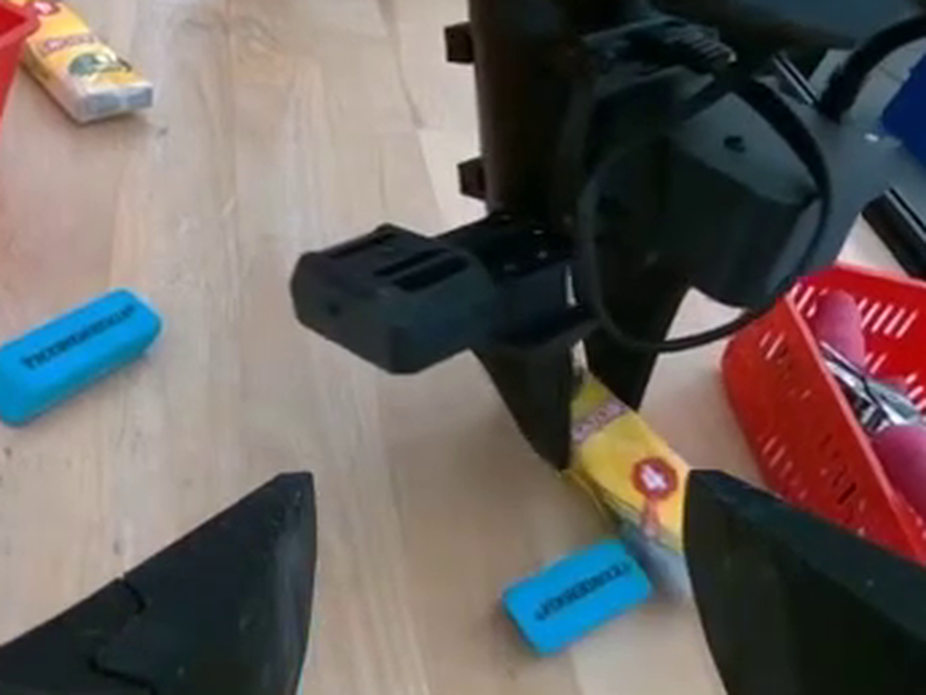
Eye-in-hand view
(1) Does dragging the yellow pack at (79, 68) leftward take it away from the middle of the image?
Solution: Yes.
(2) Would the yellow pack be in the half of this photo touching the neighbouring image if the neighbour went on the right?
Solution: No.
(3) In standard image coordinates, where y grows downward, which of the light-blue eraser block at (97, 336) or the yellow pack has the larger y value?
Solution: The light-blue eraser block.
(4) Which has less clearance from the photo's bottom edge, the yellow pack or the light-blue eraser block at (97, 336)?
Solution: The light-blue eraser block.
